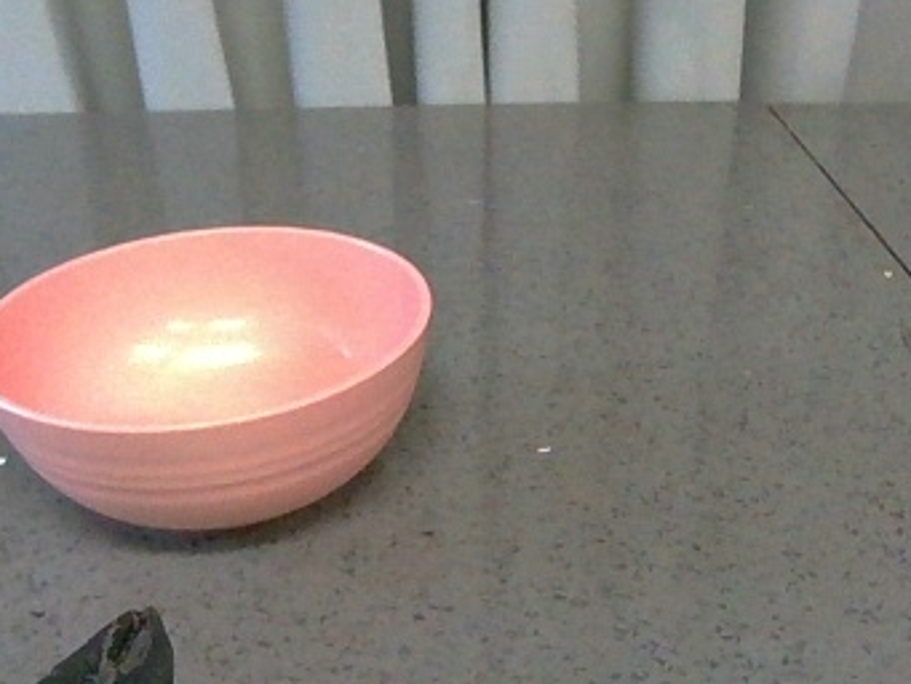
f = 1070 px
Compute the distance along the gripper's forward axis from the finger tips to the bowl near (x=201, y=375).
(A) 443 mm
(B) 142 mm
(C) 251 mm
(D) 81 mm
C
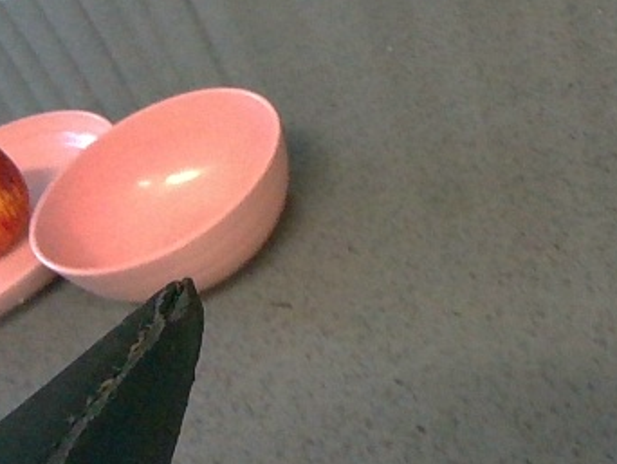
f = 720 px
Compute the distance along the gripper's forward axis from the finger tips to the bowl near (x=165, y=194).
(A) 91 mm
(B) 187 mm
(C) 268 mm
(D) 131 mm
C
